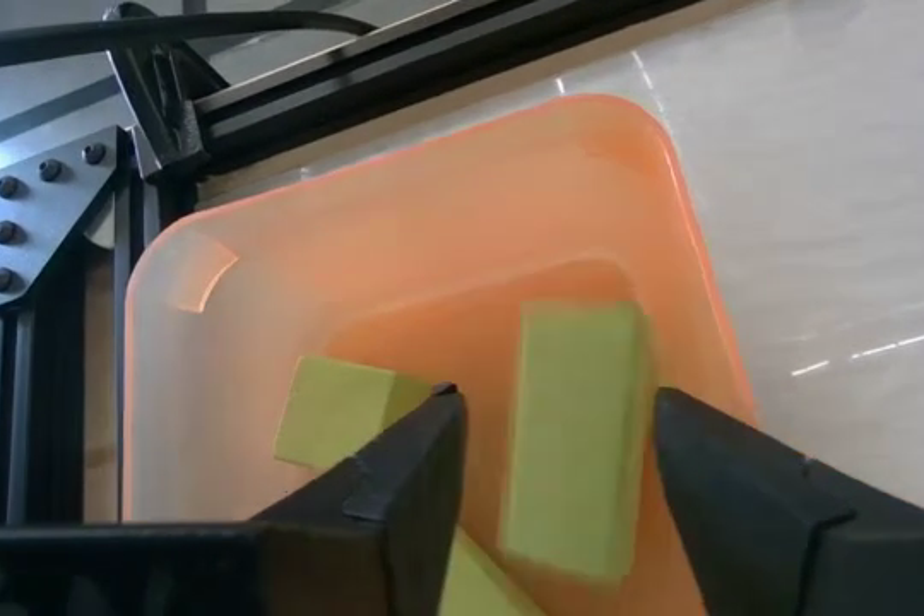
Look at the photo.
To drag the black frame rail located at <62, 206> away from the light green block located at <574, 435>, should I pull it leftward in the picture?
yes
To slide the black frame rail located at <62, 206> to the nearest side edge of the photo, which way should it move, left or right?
left
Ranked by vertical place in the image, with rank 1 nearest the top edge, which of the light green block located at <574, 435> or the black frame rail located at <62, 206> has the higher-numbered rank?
the light green block
